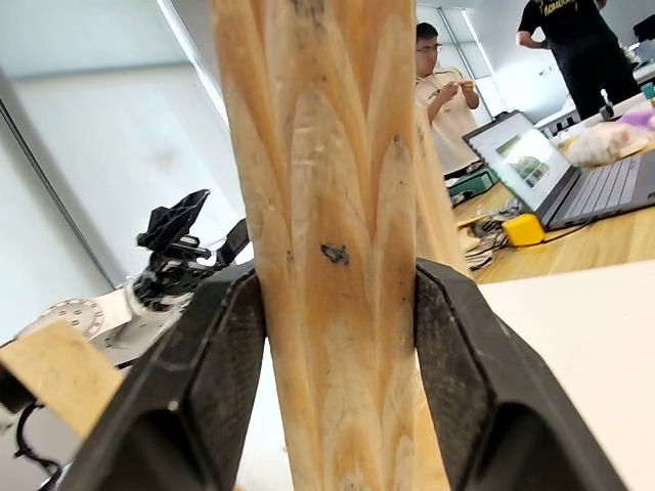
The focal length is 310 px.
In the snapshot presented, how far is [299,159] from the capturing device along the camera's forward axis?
0.07 meters

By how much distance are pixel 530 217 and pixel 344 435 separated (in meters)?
0.61

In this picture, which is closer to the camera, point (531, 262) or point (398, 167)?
point (398, 167)

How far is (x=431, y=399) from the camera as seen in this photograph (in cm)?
7.2

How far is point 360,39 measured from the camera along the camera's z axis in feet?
0.22

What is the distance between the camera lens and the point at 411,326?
83 millimetres

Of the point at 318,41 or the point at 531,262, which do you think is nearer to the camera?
the point at 318,41

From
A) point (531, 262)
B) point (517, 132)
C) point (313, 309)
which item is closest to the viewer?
point (313, 309)

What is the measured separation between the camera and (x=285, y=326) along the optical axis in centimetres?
8.1

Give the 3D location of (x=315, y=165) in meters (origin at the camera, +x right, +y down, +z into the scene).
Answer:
(-0.004, -0.021, 0.071)

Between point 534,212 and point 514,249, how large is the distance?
7.9 centimetres

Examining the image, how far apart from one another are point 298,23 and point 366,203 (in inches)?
1.59

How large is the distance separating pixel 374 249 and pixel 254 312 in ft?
0.11

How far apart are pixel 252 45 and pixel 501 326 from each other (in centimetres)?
7.8

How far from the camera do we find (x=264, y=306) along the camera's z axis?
8.1 cm

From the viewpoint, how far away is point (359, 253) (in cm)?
7.5

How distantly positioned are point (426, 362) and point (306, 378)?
0.106 feet

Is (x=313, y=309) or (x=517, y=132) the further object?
(x=517, y=132)

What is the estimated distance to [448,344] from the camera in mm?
64

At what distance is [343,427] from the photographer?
0.09 meters

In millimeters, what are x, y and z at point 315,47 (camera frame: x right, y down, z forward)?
(-4, -44, 67)

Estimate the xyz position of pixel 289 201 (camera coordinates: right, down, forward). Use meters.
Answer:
(-0.011, -0.013, 0.073)

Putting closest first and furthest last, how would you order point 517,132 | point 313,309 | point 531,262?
point 313,309
point 531,262
point 517,132
